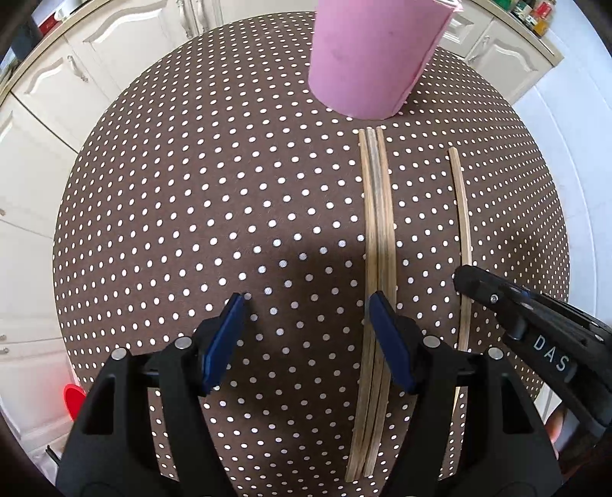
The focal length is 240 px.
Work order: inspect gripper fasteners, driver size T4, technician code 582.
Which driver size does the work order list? T4
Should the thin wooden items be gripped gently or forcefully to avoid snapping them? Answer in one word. Gently
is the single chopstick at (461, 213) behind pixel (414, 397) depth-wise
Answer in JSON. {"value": true}
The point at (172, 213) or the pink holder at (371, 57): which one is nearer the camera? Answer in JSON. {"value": "pink holder"}
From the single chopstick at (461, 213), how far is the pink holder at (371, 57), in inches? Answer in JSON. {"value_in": 4.9}
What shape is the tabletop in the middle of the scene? The tabletop is rounded.
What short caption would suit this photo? Robot gripper reaching for wooden sticks
